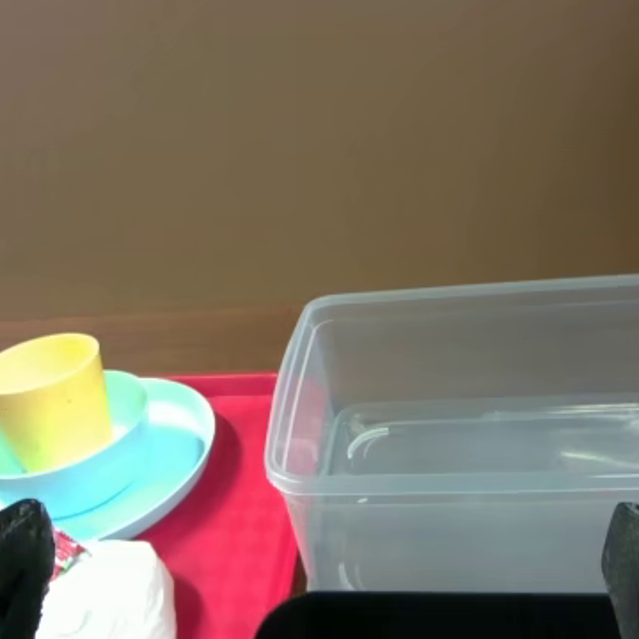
Question: Along the tool's pointing axis, how far past the tip is the yellow cup at column 39, row 382 (cm)?
Answer: approximately 23.6 cm

Question: Estimate how much forward motion is left before the fingertips draw even with the blue plate at column 181, row 418. Report lengths in cm.
Answer: approximately 28.2 cm

Question: The bowl at column 75, row 487: still ahead of the fingertips after they advance 8 cm in the direction they face?
Answer: yes

Question: can u tell if the bowl at column 75, row 487 is left or right of gripper
Answer: left

